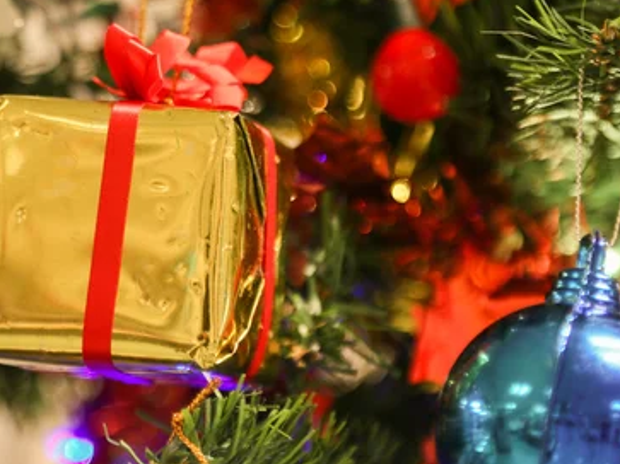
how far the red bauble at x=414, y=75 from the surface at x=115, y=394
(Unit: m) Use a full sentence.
The 3D distance between the red bauble at x=414, y=75 and the surface at x=115, y=394 comes to 0.119 m.
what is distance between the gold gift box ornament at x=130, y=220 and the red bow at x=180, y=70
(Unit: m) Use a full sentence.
The Euclidean distance from the gold gift box ornament at x=130, y=220 to the red bow at x=180, y=70 measures 0.045 m.
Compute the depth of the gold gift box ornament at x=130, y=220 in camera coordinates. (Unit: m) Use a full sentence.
The depth of the gold gift box ornament at x=130, y=220 is 0.271 m.
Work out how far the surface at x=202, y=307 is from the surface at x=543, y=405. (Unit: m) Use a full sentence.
The Euclidean distance from the surface at x=202, y=307 to the surface at x=543, y=405 measures 0.071 m.
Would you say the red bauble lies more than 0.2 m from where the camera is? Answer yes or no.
Yes.
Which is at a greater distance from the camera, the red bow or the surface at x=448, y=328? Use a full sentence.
Between the surface at x=448, y=328 and the red bow, the one that lies farther from the camera is the surface at x=448, y=328.
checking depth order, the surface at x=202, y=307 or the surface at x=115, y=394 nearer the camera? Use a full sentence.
Of the surface at x=202, y=307 and the surface at x=115, y=394, the camera is closer to the surface at x=202, y=307.
